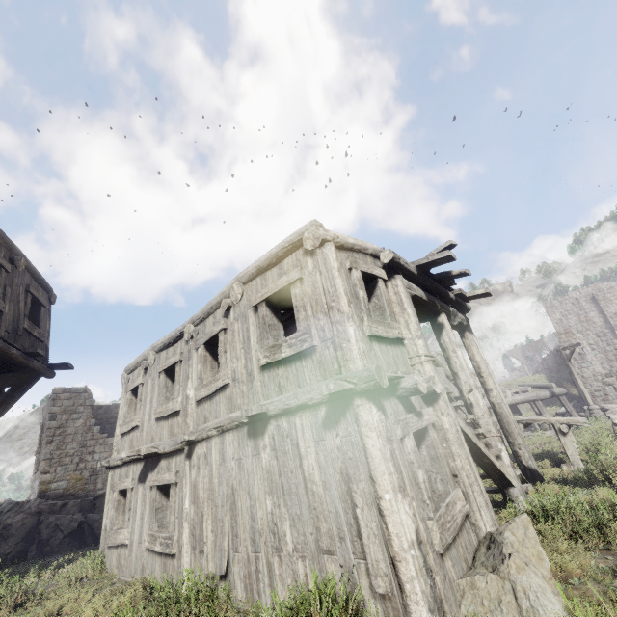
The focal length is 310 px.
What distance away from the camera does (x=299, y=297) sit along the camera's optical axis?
17.1 feet

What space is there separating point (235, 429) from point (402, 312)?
3.91 meters

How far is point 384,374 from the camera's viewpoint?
4023 mm

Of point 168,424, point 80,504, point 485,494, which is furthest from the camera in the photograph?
point 80,504

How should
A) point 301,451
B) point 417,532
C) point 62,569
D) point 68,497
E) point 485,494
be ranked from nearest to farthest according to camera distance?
point 417,532, point 301,451, point 485,494, point 62,569, point 68,497

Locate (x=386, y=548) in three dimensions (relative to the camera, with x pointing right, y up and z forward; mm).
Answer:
(875, -2700, 3477)

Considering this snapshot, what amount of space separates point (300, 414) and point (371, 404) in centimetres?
122

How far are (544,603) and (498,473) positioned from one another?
3573 mm

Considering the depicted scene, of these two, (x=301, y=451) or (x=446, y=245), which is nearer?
(x=301, y=451)

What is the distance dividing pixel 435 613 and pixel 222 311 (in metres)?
5.88

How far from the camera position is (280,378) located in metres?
5.23

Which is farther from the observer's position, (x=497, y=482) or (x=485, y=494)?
(x=497, y=482)

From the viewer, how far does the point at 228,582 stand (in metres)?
4.78

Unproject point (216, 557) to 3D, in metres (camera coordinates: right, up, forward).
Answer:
(-1.51, -4.08, 5.05)

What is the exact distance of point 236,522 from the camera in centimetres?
511

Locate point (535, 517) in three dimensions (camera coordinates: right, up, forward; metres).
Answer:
(3.95, -3.63, 5.37)

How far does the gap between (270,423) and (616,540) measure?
5.02m

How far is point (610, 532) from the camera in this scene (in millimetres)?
4391

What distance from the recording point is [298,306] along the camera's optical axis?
5.19 m

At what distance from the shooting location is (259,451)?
5.12 metres

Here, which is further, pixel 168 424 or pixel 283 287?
pixel 168 424

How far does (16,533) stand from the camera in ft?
40.1

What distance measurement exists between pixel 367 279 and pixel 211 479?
485 centimetres
